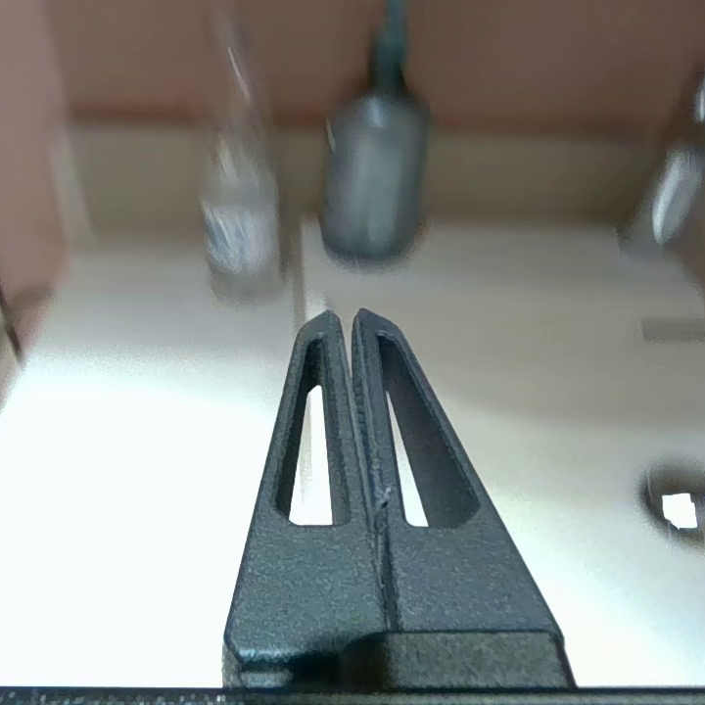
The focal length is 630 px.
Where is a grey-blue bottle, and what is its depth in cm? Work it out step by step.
Position in the image: (378, 128)
Opposite edges: (328, 128), (426, 135)
Size in the image = √((426 - 328)² + (135 - 128)²) = 98 px
Physical size ≈ 7.3 cm
Depth = focal length × physical size / size in the image = 630 × 7.3 / 98 = 46.9 cm
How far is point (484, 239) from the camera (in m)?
0.559
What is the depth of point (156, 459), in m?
0.429
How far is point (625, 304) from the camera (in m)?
0.511
